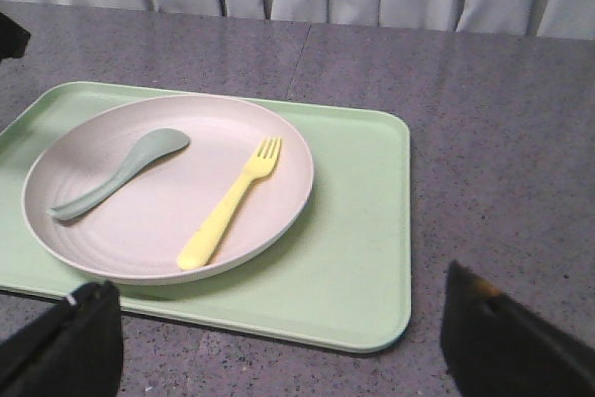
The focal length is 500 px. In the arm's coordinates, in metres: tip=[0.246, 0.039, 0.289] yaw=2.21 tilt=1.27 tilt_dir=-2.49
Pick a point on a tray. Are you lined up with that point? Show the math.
Tray: at (330, 286)
Spot straight below the gripper: below the picture
Gap right in the picture ≈ 0.029 m
Gap up in the picture ≈ 0.150 m
Picture right, in the arm's axes = (cos(yaw), sin(yaw)) = (cos(2.21), sin(2.21)) = (-0.597, 0.803)
Picture up, in the arm's axes = (-sin(yaw), cos(yaw)) = (-0.803, -0.597)
Move = gap right × picture right + gap up × picture up = 0.029 × (-0.597, 0.803) + 0.150 × (-0.803, -0.597) = (-0.138, -0.066) m
Target = tip + move = (0.246, 0.039) + (-0.138, -0.066) = (0.108, -0.027) m
Length of the move = √((-0.138)² + (-0.066)²) = 0.153 m
Lined up (within 0.02 m)? 0.153 ≥ 0.02, so no
